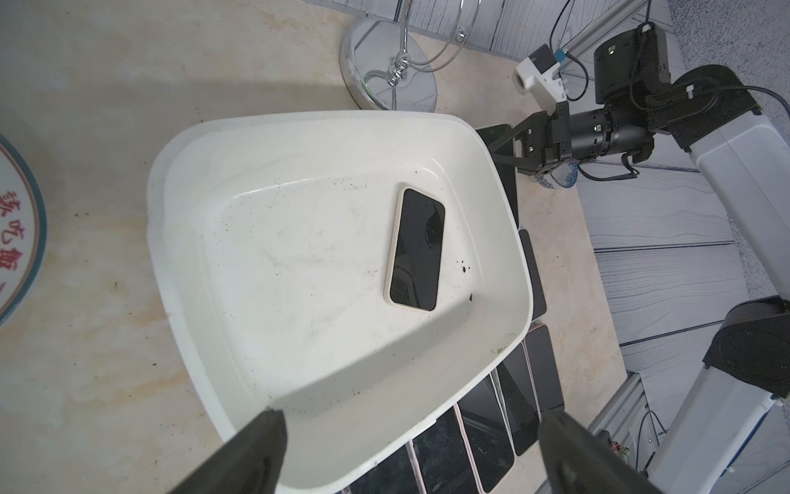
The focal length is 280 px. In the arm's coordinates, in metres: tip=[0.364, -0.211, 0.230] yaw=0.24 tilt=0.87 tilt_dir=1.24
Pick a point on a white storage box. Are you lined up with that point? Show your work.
White storage box: pixel (171, 192)
Where the gripper would land if it went straight down: (286, 360)
Gap right in the image ≈ -0.093 m
Gap up in the image ≈ 0.108 m
Image right, in the arm's axes = (cos(yaw), sin(yaw)) = (cos(0.24), sin(0.24)) = (0.971, 0.238)
Image up, in the arm's axes = (-sin(yaw), cos(yaw)) = (-0.238, 0.971)
Move = gap right × image right + gap up × image up = -0.093 × (0.971, 0.238) + 0.108 × (-0.238, 0.971) = (-0.116, 0.083) m
New position = tip + move = (0.364, -0.211) + (-0.116, 0.083) = (0.248, -0.128) m
Distance to move = √((-0.116)² + 0.083²) = 0.143 m
Lined up (within 0.02 m)? 0.143 ≥ 0.02, so no
